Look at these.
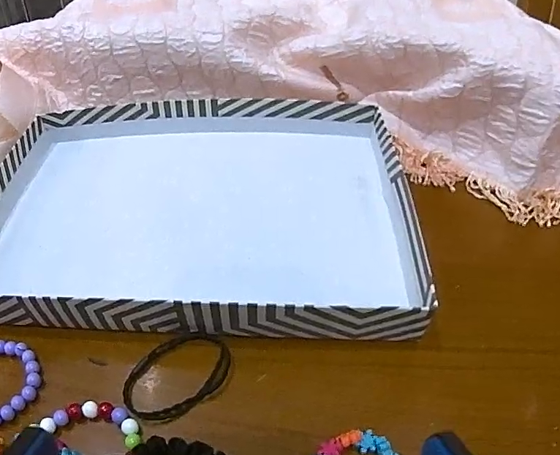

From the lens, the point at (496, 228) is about 13.9 inches away.
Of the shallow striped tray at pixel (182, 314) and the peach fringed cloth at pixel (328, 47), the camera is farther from the peach fringed cloth.
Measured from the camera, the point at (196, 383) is 9.5 inches away.
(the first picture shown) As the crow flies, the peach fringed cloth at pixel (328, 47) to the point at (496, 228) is 9.0 inches.
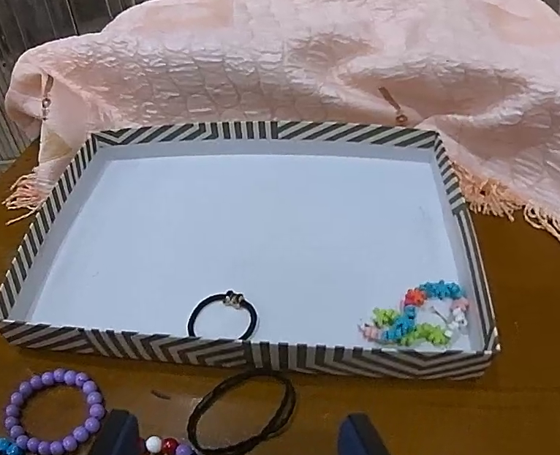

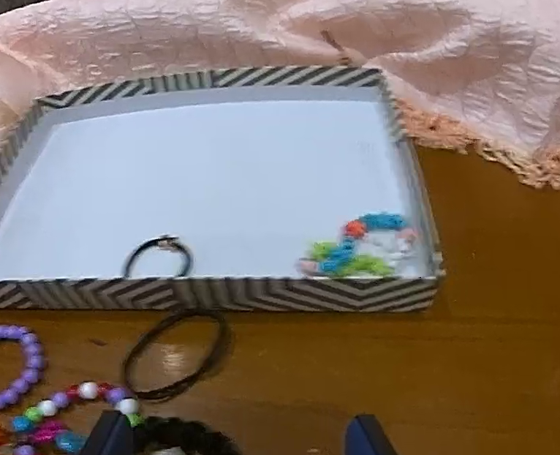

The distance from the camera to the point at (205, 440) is 7.8 inches.
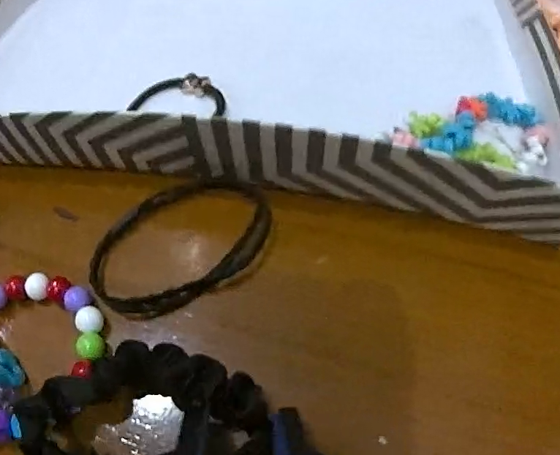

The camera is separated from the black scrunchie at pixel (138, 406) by 4.9 inches.
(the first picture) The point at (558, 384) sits 9.6 inches from the camera.
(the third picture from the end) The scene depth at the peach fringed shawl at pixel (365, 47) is 16.9 inches.
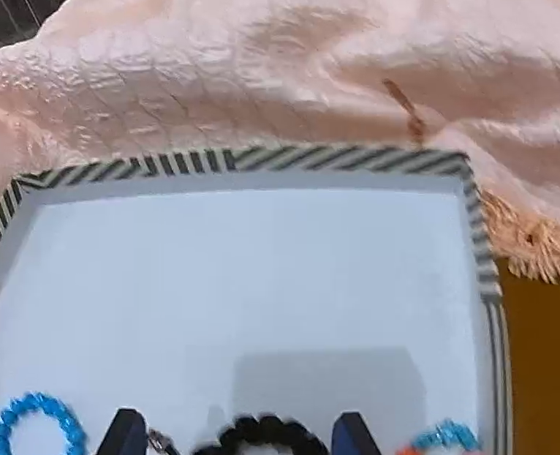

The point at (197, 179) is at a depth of 11.9 inches.
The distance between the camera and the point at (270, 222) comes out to 11.2 inches.
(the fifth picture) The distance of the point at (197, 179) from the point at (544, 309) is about 9.3 inches.
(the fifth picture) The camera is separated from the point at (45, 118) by 13.4 inches.
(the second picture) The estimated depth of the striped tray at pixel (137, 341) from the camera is 9.8 inches.
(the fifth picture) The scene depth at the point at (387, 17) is 11.5 inches.
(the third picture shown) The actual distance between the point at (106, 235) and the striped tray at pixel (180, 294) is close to 3.9 inches.
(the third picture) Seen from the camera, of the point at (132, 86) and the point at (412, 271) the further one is the point at (132, 86).
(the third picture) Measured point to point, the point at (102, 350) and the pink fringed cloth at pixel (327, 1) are 14.2 inches apart.
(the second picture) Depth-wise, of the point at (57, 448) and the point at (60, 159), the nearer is the point at (57, 448).
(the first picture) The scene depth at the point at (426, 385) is 9.6 inches.
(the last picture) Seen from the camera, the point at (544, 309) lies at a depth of 9.0 inches.
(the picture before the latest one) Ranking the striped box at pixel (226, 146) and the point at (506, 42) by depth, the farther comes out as the point at (506, 42).
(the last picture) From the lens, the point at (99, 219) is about 12.3 inches away.
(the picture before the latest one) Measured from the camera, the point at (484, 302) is 5.7 inches away.
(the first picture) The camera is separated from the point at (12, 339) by 10.2 inches.
